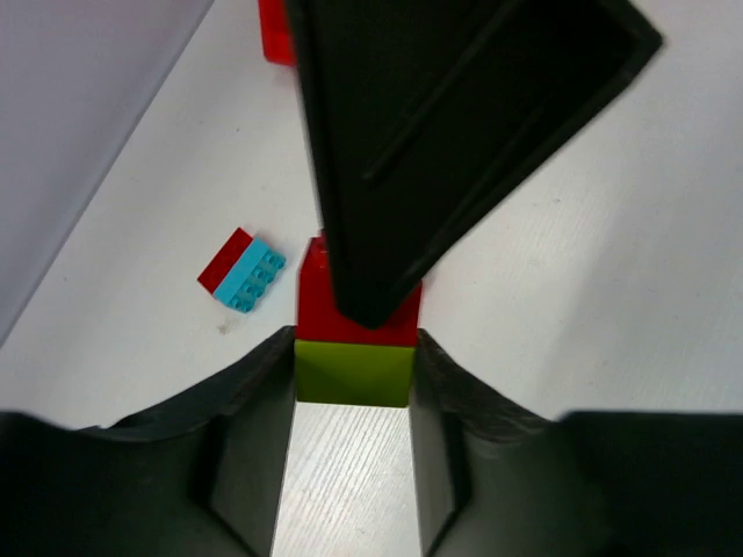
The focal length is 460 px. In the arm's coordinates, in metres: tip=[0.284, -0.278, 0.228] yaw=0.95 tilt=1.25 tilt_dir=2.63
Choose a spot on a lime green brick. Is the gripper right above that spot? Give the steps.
Lime green brick: pixel (333, 371)
Going straight down, the gripper lands at: (350, 337)
Error right in the image ≈ 0.003 m
Error up in the image ≈ -0.014 m
Image right, in the arm's axes = (cos(yaw), sin(yaw)) = (cos(0.95), sin(0.95)) = (0.582, 0.813)
Image up, in the arm's axes = (-sin(yaw), cos(yaw)) = (-0.813, 0.582)
Move = error right × image right + error up × image up = 0.003 × (0.582, 0.813) + (-0.014) × (-0.813, 0.582) = (0.013, -0.006) m
New position = tip + move = (0.284, -0.278) + (0.013, -0.006) = (0.297, -0.284) m
Length of the move = √(0.013² + (-0.006)²) = 0.014 m
Lined up (within 0.02 m)? 0.014 < 0.02, so yes
